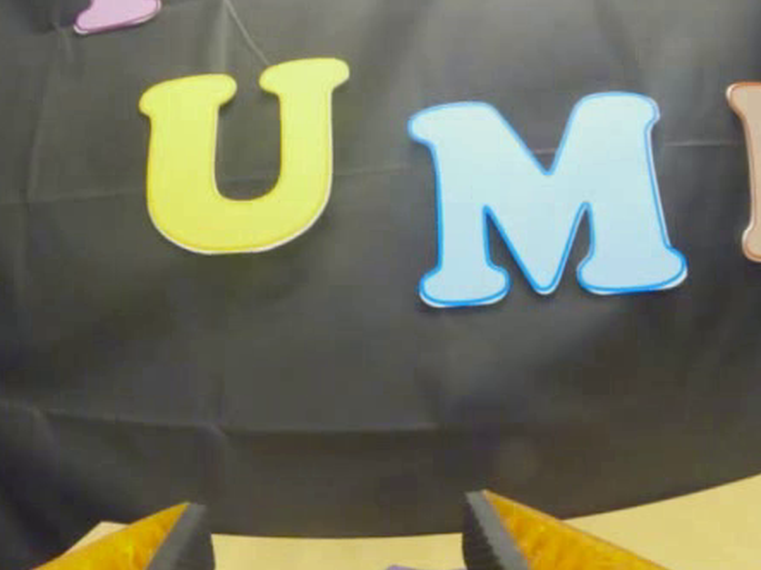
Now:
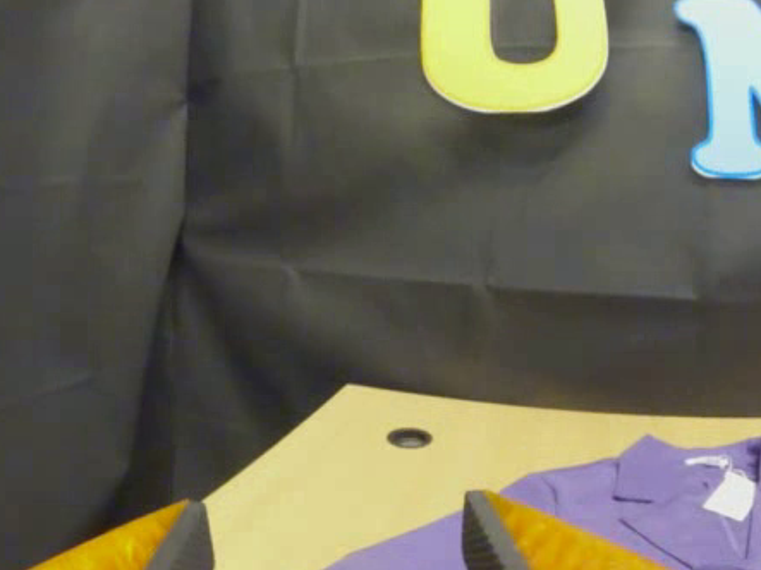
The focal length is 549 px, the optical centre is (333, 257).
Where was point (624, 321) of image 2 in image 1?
[362, 456]
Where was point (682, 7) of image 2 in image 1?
[417, 123]
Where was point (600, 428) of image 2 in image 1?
[350, 557]
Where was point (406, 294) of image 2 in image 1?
[141, 437]
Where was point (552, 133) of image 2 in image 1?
[281, 268]
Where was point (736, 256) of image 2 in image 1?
[477, 382]
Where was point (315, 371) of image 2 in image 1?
[75, 508]
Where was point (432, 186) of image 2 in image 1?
[155, 327]
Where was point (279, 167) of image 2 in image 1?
[14, 304]
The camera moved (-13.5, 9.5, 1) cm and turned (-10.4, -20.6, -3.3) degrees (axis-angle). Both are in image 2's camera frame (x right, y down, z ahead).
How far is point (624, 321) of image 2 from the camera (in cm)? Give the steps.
Match in image 1: (362, 456)
Lens distortion: too large to triangulate
Depth ≈ 74.9 cm
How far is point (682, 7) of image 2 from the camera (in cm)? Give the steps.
Match in image 1: (417, 123)
Lens distortion: too large to triangulate
Depth ≈ 66.5 cm
